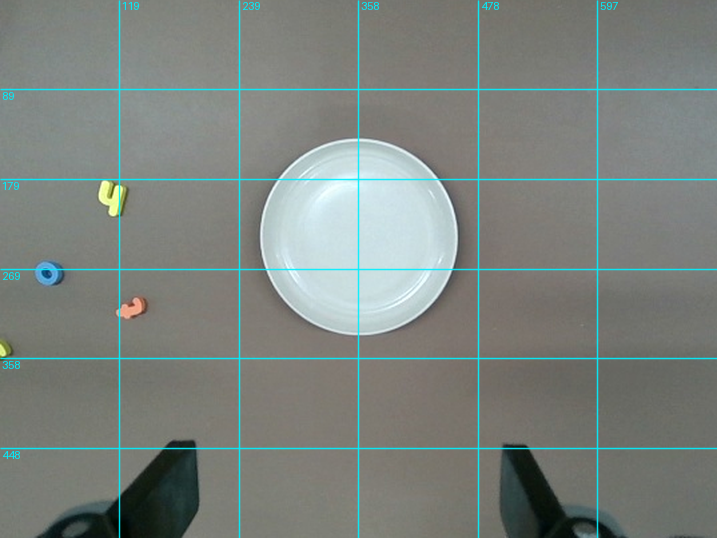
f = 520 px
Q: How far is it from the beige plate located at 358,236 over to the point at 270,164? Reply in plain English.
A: Just about 11.7 cm.
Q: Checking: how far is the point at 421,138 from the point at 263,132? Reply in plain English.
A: It comes to 16.1 cm.
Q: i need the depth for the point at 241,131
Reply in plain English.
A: Estimated at 53.5 cm.
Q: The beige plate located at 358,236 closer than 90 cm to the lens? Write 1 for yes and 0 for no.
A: 1
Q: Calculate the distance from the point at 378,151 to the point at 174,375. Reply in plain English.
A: That's roughly 33.4 cm.
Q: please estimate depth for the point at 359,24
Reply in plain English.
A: Depth: 50.9 cm.
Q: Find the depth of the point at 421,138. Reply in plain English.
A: Around 52.3 cm.
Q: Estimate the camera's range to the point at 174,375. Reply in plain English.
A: I'd say 58.7 cm.
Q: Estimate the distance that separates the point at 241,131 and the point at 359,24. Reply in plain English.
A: They're about 16.0 cm apart.
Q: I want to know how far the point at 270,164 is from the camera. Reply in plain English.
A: The depth is 53.9 cm.
